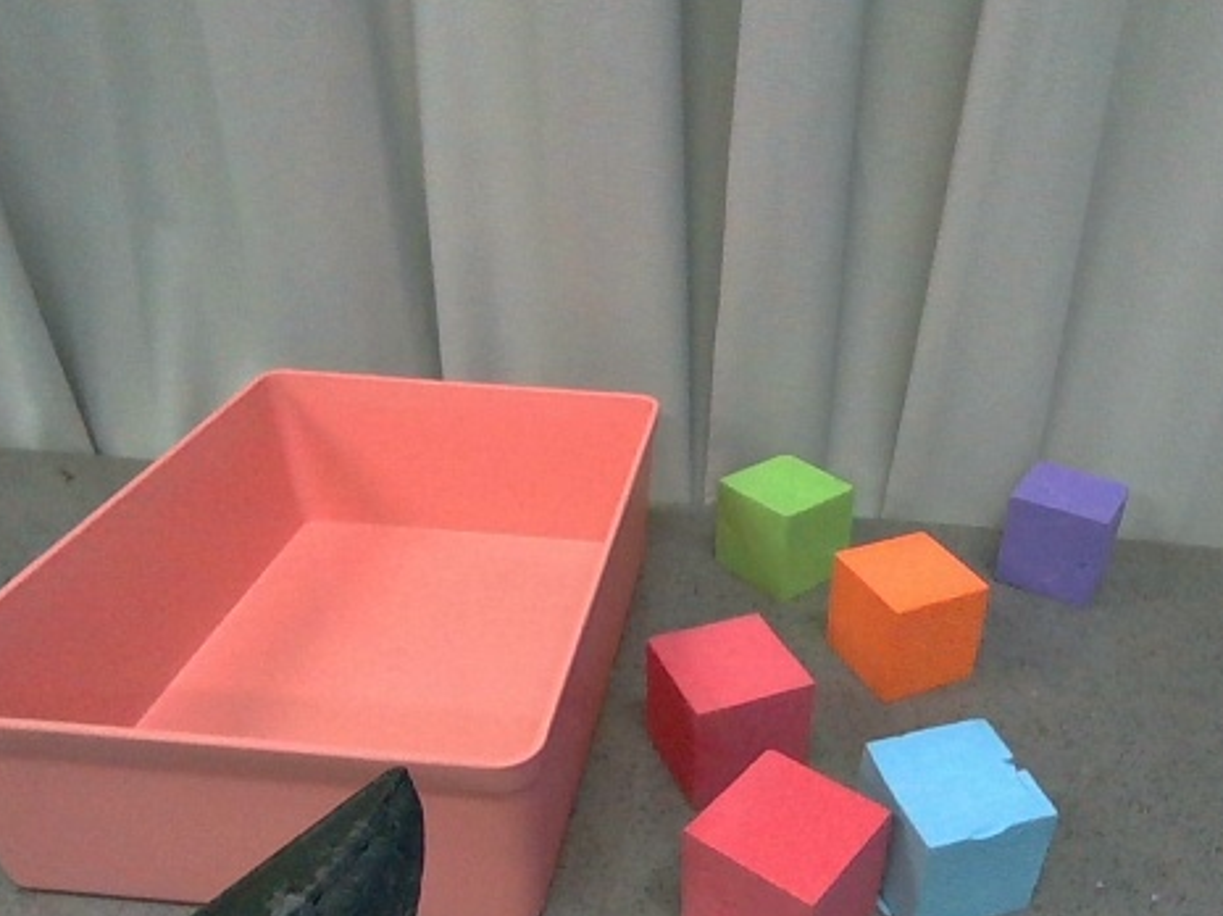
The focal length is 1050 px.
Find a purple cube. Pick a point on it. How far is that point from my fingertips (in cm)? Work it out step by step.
Where the fingertips would meet: pixel (862, 809), depth ~ 10.2 cm
Purple cube: pixel (1063, 511), depth ~ 62.8 cm
Forward = object depth - fingertip depth = 62.8 - 10.2 = 52.6 cm
Right of the fingertips ~ 17.4 cm
Down from the fingertips ~ -8.2 cm
Distance = sqrt(forward**2 + right**2 + down**2) = sqrt(52.6**2 + 17.4**2 + (-8.2)**2) = 56.0 cm
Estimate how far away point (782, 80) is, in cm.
55.7
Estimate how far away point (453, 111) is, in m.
0.61
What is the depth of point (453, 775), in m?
0.36
